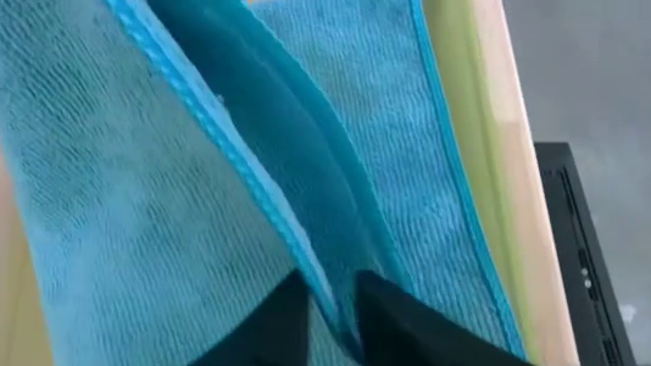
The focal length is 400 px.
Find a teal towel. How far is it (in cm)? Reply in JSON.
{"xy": [288, 95], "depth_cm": 12.5}
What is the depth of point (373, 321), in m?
0.09
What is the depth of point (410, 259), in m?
0.14
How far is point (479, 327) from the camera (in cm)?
12.4
